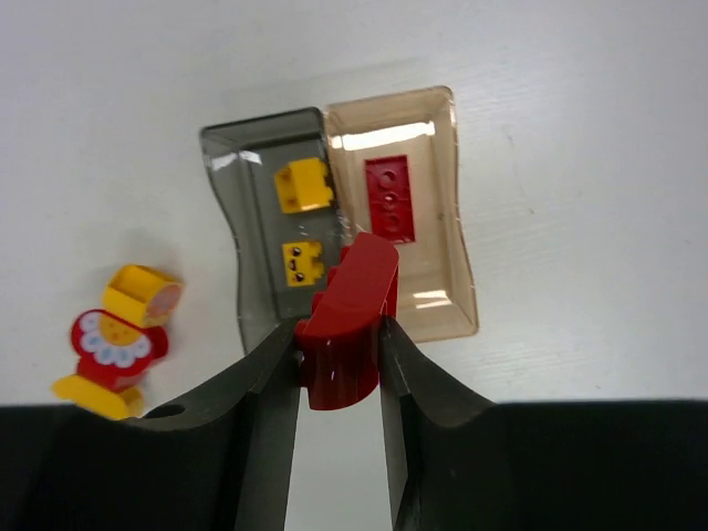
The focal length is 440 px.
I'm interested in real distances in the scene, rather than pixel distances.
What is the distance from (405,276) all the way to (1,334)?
1.177 ft

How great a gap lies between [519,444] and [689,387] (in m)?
0.421

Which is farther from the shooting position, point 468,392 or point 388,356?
point 388,356

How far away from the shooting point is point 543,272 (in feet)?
1.125

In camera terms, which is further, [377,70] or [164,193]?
[164,193]

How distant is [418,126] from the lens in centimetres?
32.9

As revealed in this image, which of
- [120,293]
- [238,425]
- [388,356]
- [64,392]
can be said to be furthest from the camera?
[64,392]

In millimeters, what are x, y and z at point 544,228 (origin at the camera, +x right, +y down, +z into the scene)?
(146, -31, 337)

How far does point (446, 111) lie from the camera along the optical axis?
0.283 m

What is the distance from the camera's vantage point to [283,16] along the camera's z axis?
0.322 m

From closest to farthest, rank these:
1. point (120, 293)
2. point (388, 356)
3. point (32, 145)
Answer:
point (388, 356) → point (120, 293) → point (32, 145)

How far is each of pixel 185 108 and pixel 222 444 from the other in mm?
336

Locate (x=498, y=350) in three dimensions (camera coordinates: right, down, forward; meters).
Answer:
(0.117, 0.067, 0.359)

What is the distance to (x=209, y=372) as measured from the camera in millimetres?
378

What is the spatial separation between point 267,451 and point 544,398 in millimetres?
336

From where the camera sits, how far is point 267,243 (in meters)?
0.354

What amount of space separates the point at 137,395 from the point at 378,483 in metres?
0.219

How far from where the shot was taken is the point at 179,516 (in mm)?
52

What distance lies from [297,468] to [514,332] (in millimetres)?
225

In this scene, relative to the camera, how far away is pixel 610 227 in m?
0.333

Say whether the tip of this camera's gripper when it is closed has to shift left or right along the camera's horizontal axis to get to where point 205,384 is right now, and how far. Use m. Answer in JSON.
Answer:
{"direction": "left", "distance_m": 0.026}

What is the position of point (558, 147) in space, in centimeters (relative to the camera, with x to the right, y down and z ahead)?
(15.2, -9.1, 32.6)

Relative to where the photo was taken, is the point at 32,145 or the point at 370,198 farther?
the point at 32,145

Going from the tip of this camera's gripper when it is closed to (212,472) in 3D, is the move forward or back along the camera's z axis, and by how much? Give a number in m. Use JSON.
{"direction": "back", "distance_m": 0.094}

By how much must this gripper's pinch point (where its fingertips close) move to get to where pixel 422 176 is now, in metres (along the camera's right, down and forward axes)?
(0.056, -0.090, 0.187)

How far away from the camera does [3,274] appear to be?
1.221 feet

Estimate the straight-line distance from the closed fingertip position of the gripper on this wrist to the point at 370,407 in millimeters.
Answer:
248
